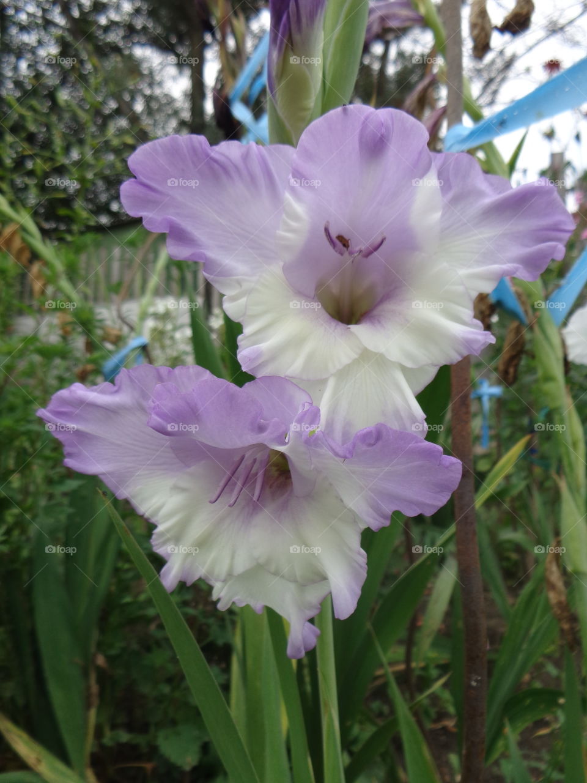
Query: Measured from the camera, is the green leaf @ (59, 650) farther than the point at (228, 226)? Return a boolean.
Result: true
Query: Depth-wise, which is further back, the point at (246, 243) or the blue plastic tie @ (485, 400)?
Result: the blue plastic tie @ (485, 400)
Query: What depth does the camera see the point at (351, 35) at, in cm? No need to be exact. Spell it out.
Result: twenty-five centimetres
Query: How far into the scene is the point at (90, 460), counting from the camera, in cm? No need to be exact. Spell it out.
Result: twenty-three centimetres
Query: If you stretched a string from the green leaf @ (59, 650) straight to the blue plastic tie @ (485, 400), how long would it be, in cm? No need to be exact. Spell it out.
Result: thirty-three centimetres
